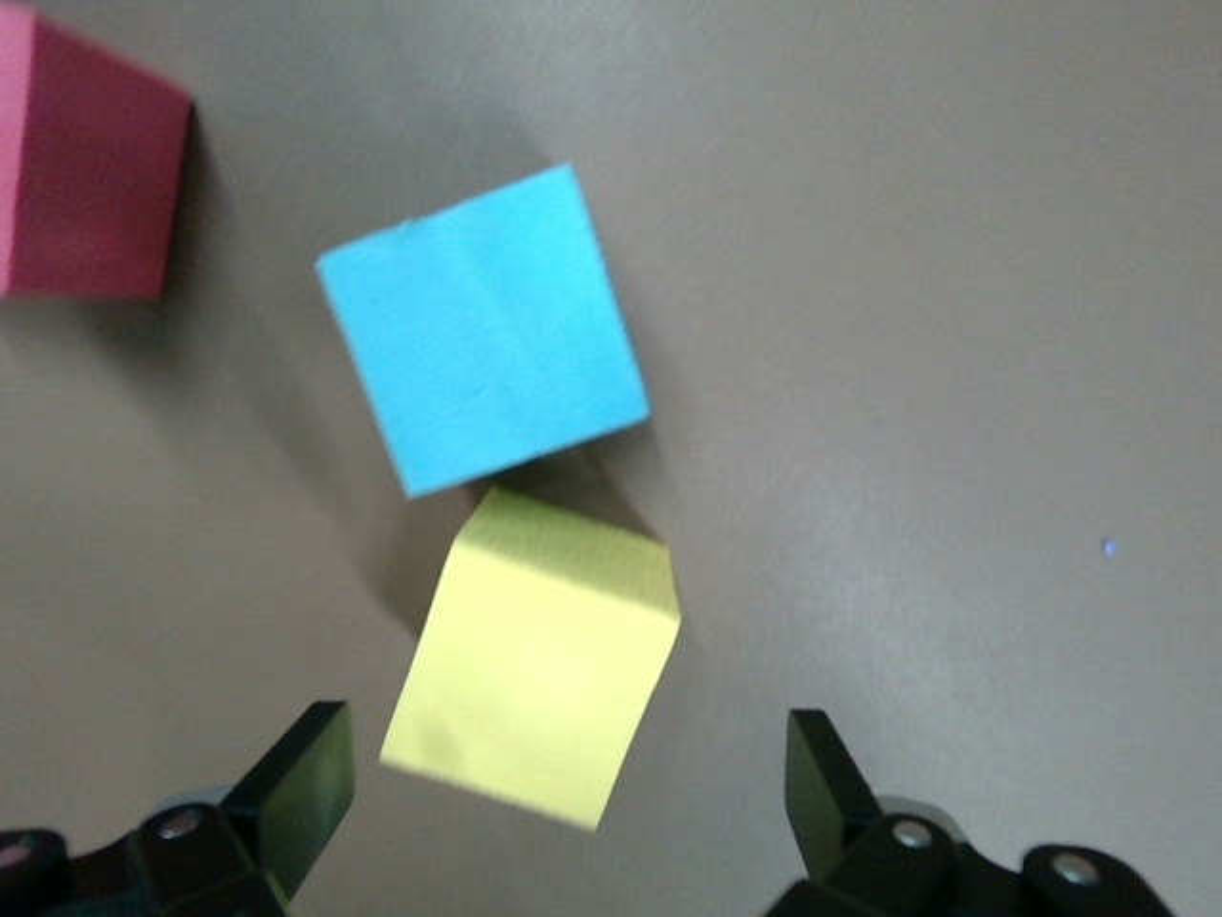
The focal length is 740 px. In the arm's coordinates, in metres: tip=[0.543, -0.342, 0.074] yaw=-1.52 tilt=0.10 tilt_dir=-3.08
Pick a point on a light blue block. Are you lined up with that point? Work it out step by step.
Light blue block: at (478, 314)
Spot straight below the gripper: (575, 703)
Gap right in the image ≈ -0.019 m
Gap up in the image ≈ 0.095 m
Image right, in the arm's axes = (cos(yaw), sin(yaw)) = (cos(-1.52), sin(-1.52)) = (0.051, -0.999)
Image up, in the arm's axes = (-sin(yaw), cos(yaw)) = (0.999, 0.051)
Move = gap right · image right + gap up · image up = -0.019 · (0.051, -0.999) + 0.095 · (0.999, 0.051) = (0.094, 0.024) m
Goal = tip + move = (0.543, -0.342) + (0.094, 0.024) = (0.637, -0.318) m
Length of the move = √(0.094² + 0.024²) = 0.097 m
Lined up (within 0.02 m)? 0.097 ≥ 0.02, so no
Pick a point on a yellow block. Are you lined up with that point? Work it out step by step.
Yellow block: at (554, 619)
Spot straight below the gripper: (575, 703)
Gap right in the image ≈ -0.005 m
Gap up in the image ≈ 0.022 m
Image right, in the arm's axes = (cos(yaw), sin(yaw)) = (cos(-1.52), sin(-1.52)) = (0.051, -0.999)
Image up, in the arm's axes = (-sin(yaw), cos(yaw)) = (0.999, 0.051)
Move = gap right · image right + gap up · image up = -0.005 · (0.051, -0.999) + 0.022 · (0.999, 0.051) = (0.022, 0.006) m
Goal = tip + move = (0.543, -0.342) + (0.022, 0.006) = (0.565, -0.336) m
Length of the move = √(0.022² + 0.006²) = 0.023 m
Lined up (within 0.02 m)? 0.023 ≥ 0.02, so no
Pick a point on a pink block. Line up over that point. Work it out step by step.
Pink block: at (90, 125)
Spot straight below the gripper: (575, 703)
Gap right in the image ≈ -0.115 m
Gap up in the image ≈ 0.143 m
Image right, in the arm's axes = (cos(yaw), sin(yaw)) = (cos(-1.52), sin(-1.52)) = (0.051, -0.999)
Image up, in the arm's axes = (-sin(yaw), cos(yaw)) = (0.999, 0.051)
Move = gap right · image right + gap up · image up = -0.115 · (0.051, -0.999) + 0.143 · (0.999, 0.051) = (0.137, 0.122) m
Goal = tip + move = (0.543, -0.342) + (0.137, 0.122) = (0.680, -0.220) m
Length of the move = √(0.137² + 0.122²) = 0.183 m
Lined up to begin with (within 0.02 m)? 0.183 ≥ 0.02, so no
